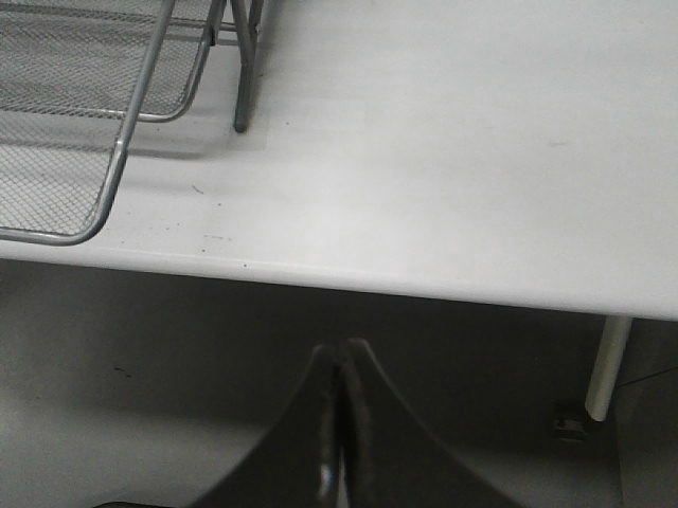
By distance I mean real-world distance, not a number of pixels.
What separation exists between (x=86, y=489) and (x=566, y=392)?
0.928 meters

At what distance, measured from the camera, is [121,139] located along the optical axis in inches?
10.21

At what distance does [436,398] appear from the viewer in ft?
3.350

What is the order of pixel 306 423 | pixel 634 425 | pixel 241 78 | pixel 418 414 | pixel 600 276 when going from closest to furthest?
pixel 306 423 < pixel 600 276 < pixel 241 78 < pixel 634 425 < pixel 418 414

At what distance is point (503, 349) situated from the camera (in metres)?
1.051

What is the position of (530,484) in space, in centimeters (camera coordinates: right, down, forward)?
(35.3, 44.0, 95.4)

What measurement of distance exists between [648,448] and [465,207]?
0.707 meters

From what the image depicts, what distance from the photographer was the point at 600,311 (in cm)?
35.5

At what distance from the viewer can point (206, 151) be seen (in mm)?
398

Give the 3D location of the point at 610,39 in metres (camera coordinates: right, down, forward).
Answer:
(0.229, -0.168, 0.438)

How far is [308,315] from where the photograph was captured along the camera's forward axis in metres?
1.080

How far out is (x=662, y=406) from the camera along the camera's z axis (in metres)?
0.787

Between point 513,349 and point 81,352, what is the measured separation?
0.888 m

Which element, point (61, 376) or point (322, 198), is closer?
point (322, 198)

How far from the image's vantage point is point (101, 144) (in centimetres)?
40.2

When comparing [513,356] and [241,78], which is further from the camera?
[513,356]

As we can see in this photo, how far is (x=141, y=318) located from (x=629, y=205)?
0.988 metres

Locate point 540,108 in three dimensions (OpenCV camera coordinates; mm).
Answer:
(160, -104, 410)

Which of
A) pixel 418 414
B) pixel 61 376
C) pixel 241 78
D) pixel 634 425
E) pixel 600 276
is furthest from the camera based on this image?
pixel 61 376

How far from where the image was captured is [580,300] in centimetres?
35.0

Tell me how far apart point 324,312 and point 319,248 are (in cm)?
71.2

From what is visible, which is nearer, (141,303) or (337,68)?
(337,68)
